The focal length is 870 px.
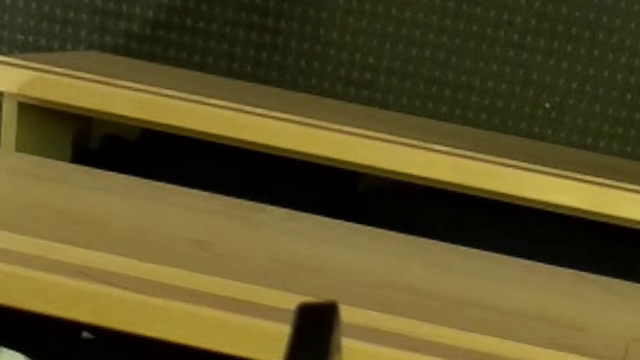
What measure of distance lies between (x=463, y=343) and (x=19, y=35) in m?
1.203

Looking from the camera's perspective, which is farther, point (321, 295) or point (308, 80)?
point (308, 80)

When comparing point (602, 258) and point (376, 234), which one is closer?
point (376, 234)

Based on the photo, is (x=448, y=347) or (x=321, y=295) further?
(x=321, y=295)

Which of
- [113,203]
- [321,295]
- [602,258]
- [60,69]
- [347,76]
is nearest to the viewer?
[321,295]

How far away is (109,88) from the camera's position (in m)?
0.638

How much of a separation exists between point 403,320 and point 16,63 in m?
0.389

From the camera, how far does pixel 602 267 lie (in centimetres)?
58.7

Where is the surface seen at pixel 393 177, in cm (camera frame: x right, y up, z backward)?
(5.2, 0.2, -60.6)

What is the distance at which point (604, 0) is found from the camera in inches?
49.70

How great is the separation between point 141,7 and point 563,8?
63.3 cm

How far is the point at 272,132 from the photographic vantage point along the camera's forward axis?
0.619 metres

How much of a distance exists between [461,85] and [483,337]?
96.3cm

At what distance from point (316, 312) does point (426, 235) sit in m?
0.477

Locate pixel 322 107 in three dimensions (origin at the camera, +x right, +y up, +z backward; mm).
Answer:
(3, 56, -700)

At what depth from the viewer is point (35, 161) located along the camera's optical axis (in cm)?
58.6

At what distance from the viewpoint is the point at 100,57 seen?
789mm

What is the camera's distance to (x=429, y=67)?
1325 millimetres

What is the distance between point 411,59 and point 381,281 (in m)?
0.911

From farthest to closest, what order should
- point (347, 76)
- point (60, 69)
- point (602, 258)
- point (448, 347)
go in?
1. point (347, 76)
2. point (60, 69)
3. point (602, 258)
4. point (448, 347)

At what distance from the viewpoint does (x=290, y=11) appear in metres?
1.347

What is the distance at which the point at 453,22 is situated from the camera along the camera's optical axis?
4.287 ft

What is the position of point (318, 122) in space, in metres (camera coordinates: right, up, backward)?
(0.000, 0.040, -0.628)
